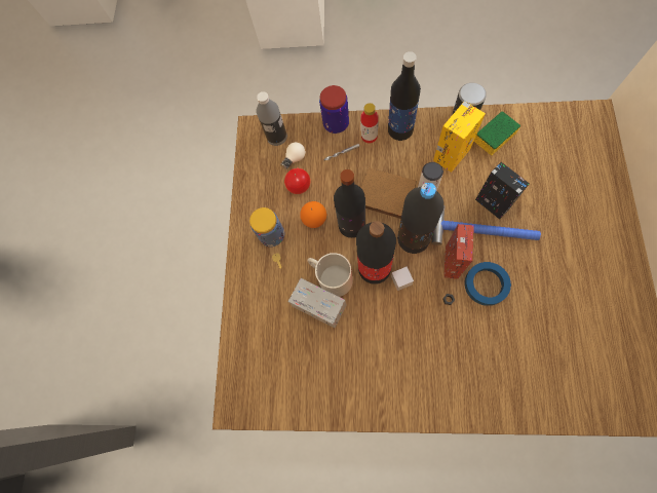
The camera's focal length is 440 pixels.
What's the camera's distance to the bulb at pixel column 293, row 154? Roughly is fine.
1256 mm from the camera.

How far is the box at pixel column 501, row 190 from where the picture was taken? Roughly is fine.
That's 1083 mm.

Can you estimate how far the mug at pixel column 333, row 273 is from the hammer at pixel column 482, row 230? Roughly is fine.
Roughly 416 mm in a straight line.

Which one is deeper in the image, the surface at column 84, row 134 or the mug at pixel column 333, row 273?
The surface at column 84, row 134 is more distant.

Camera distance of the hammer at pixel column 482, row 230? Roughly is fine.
Its depth is about 1163 mm.

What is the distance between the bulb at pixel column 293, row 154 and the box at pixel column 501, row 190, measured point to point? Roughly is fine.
About 572 mm, straight-line.

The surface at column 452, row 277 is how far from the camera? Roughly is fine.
1147 mm, roughly.

